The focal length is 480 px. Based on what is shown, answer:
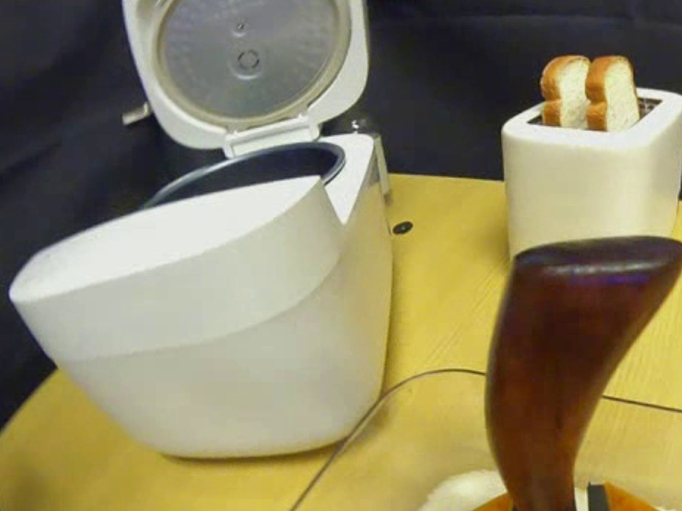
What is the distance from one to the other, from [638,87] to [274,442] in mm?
610

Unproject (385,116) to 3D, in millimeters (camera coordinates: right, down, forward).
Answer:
(58, -254, 746)

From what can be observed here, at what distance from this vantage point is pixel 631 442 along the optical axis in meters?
0.23

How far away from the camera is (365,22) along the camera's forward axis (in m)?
0.38

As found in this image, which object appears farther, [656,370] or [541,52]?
[541,52]

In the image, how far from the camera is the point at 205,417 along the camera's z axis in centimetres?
26.5

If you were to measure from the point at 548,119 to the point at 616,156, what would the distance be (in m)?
0.08

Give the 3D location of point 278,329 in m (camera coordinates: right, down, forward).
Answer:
(-0.033, 0.040, 0.234)

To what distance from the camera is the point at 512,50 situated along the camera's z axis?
0.58m

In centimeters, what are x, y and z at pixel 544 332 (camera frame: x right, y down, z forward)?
(2.8, 1.3, 6.1)

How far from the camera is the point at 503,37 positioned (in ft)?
1.89

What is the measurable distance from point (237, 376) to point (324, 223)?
0.331ft

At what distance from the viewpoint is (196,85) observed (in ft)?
1.44

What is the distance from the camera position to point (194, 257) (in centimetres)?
20.4

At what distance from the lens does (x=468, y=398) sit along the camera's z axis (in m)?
0.31

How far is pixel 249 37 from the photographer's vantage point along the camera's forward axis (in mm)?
405

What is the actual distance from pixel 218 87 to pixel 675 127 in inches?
16.94

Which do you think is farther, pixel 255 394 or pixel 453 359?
pixel 453 359

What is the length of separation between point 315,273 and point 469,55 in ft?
1.77

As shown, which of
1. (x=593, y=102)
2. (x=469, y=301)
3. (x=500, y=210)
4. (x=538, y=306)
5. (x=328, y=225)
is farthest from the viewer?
(x=500, y=210)

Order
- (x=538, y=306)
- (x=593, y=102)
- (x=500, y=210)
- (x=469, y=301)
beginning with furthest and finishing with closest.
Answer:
(x=500, y=210)
(x=469, y=301)
(x=593, y=102)
(x=538, y=306)

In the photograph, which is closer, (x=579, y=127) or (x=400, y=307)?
(x=579, y=127)

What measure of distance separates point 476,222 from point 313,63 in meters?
0.28
